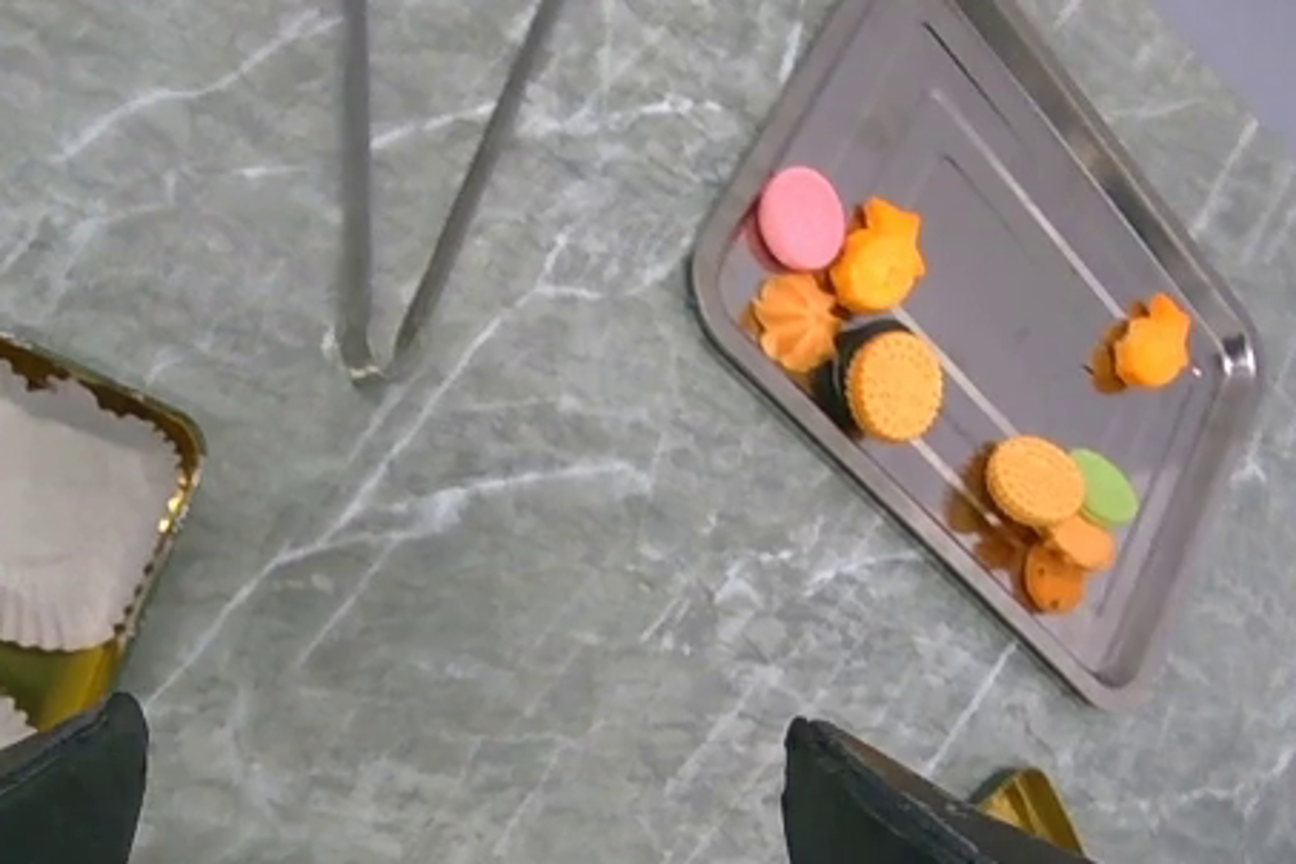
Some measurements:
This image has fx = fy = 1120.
Pulling the orange cookie at <1034, 479> toward the side edge of the photo it's farthest from: right or left?
A: right
B: left
Answer: B
Pushing the green cookie at <1111, 502> from its left side in the image, would it travel toward the edge or the middle of the photo?
A: the edge
B: the middle
Answer: A
If you stood in front of the camera, facing it, which way, left or right, would you turn your head to look straight at the green cookie at <1111, 502>?
A: right
B: left
Answer: B
